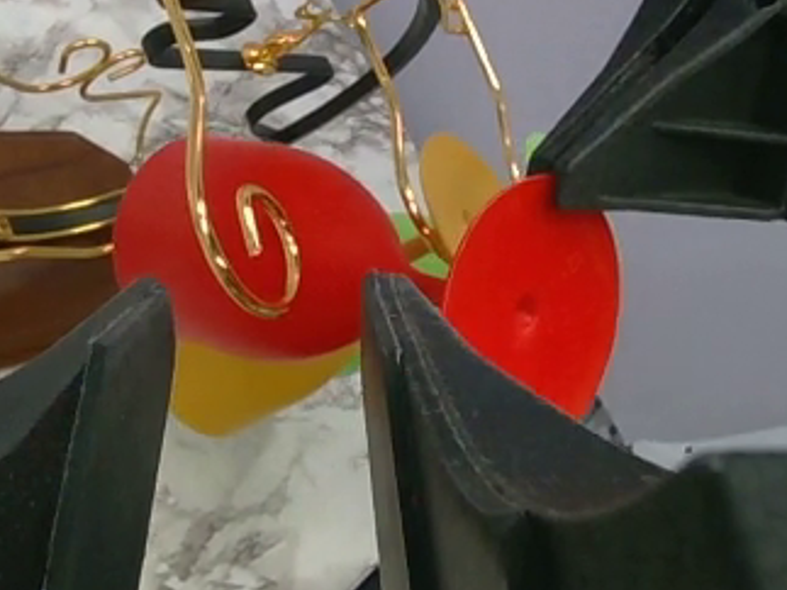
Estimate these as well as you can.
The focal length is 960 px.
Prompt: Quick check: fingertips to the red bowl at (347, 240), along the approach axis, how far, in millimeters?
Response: 97 millimeters

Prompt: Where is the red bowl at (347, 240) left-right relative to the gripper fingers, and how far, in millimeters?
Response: right by 20 millimeters

